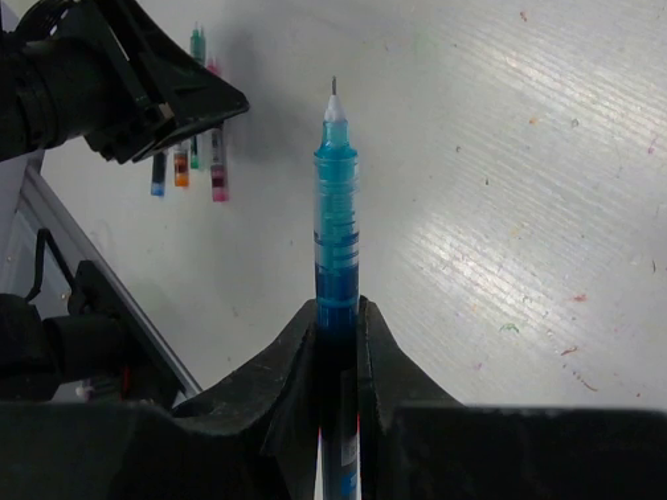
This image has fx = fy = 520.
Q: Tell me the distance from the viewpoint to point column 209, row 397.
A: The camera is 0.08 m from point column 209, row 397.
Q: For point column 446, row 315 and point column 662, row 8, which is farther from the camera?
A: My answer is point column 446, row 315.
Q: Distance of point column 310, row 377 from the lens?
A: Roughly 0.11 m from the viewpoint.
